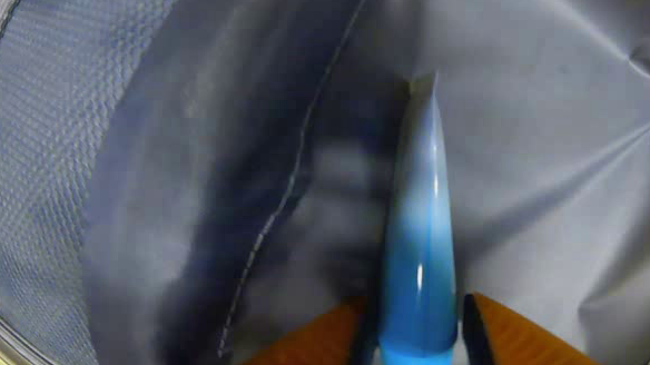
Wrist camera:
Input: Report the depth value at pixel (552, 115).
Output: Around 13.0 cm.
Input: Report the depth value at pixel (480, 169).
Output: Around 13.7 cm.
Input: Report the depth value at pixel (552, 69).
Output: Around 12.4 cm.
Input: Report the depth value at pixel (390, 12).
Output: Around 12.1 cm.
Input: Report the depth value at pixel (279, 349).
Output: Around 9.7 cm.
